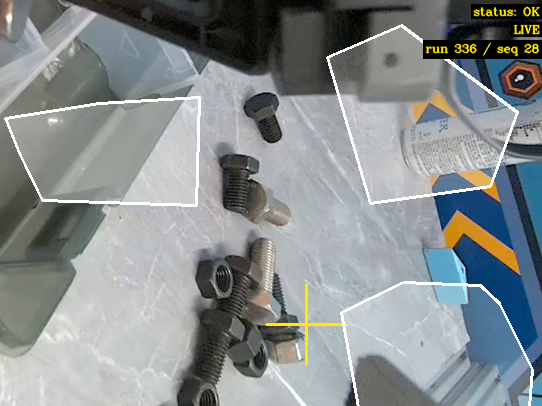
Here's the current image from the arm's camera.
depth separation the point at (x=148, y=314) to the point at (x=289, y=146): 16.5 centimeters
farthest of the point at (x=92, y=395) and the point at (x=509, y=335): The point at (x=509, y=335)
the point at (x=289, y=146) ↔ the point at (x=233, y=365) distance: 17.5 centimeters
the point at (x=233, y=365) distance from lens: 35.2 centimeters
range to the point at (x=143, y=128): 25.7 centimeters
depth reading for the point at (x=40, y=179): 23.5 centimeters
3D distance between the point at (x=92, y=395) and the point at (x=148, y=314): 5.0 centimeters
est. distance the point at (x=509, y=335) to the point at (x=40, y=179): 70.6 centimeters
